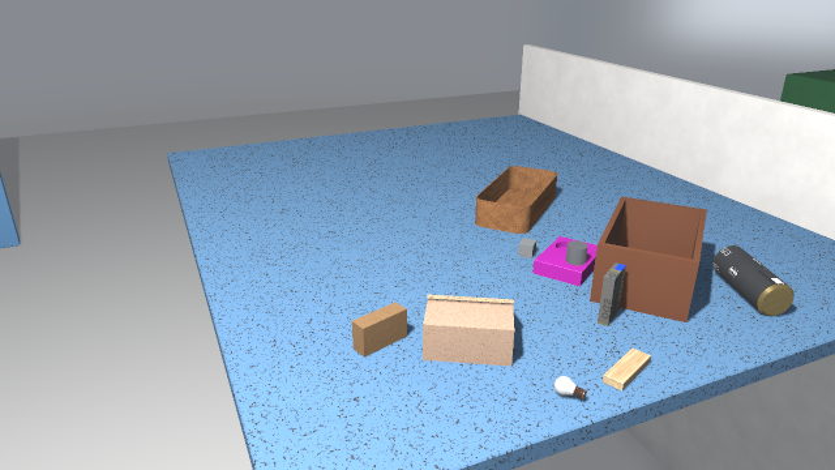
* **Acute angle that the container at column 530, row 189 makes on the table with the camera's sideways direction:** 64 degrees
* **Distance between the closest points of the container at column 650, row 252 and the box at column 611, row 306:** 0.009m
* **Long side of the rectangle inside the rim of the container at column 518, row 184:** 0.224m
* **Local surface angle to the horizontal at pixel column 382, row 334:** 90 degrees
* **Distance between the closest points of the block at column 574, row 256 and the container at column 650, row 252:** 0.008m
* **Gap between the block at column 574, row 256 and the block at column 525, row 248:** 0.023m
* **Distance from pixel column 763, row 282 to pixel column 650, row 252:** 0.175m
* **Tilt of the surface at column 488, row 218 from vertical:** 0 degrees
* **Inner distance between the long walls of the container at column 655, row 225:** 0.119m
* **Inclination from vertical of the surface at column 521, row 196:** 89 degrees
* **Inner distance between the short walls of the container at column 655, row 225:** 0.196m
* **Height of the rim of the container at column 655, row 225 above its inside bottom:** 0.086m
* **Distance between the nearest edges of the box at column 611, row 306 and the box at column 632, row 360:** 0.068m
